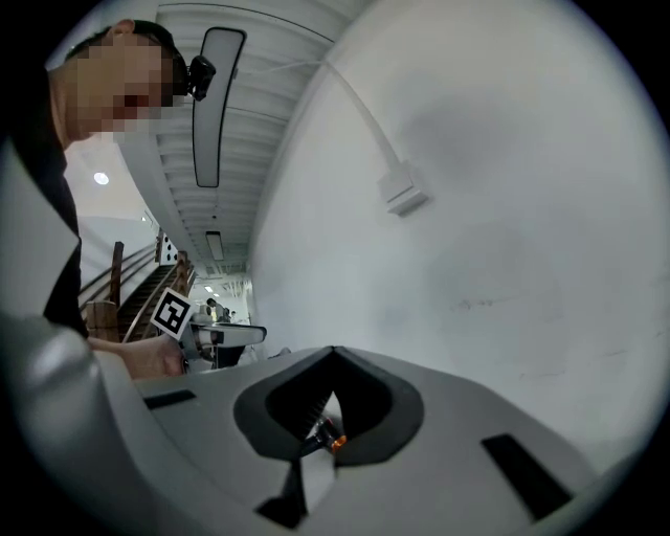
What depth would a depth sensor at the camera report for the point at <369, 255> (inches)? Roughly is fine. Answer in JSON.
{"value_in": 17}
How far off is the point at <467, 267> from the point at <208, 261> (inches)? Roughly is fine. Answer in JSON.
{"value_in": 181}
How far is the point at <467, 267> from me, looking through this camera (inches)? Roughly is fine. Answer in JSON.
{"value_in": 9}
